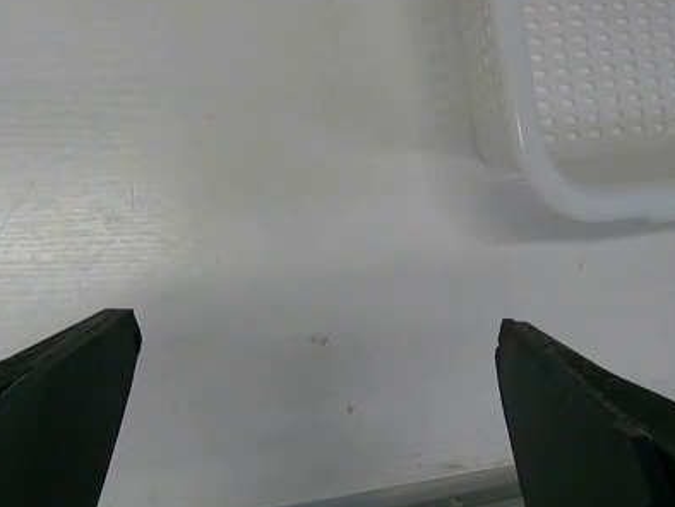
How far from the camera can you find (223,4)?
34.2cm

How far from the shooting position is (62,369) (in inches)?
4.44

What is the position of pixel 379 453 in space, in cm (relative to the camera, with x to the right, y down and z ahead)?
(2.2, 10.6, 35.8)

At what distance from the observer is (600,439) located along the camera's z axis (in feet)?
0.29

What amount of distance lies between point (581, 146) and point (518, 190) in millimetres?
47

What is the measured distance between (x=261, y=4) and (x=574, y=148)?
19.4 centimetres

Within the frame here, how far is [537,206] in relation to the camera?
0.39 meters

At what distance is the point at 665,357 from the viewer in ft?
1.35

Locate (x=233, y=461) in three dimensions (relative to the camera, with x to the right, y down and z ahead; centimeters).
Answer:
(-5.2, 10.4, 33.7)

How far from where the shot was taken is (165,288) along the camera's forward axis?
0.33 meters

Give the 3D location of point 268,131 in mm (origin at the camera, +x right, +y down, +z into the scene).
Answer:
(-36, -63, 346)

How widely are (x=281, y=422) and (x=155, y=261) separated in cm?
10.4

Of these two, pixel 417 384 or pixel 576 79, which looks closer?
pixel 417 384

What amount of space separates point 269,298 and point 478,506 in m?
0.17

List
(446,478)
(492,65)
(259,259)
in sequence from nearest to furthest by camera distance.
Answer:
(492,65) < (259,259) < (446,478)

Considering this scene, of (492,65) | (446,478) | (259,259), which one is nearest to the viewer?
(492,65)

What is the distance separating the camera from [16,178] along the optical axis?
0.31m

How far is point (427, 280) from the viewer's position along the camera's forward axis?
36.8 cm

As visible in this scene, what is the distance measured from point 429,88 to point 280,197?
105 millimetres

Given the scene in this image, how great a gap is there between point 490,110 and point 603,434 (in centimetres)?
28.1

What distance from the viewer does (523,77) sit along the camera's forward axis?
27.0cm

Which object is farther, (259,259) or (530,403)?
(259,259)
